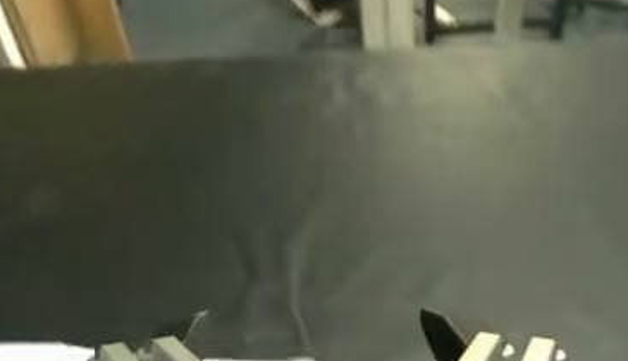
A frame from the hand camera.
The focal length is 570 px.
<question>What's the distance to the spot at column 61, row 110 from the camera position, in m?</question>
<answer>0.486 m.</answer>
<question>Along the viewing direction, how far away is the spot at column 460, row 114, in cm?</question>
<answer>41.4 cm.</answer>
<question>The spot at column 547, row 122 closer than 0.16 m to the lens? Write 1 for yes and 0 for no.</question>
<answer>0</answer>
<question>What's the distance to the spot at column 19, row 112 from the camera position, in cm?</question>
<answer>49.3 cm.</answer>
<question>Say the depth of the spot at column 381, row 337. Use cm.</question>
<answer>27.8 cm.</answer>
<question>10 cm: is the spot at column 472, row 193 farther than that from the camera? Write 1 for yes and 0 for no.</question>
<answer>1</answer>
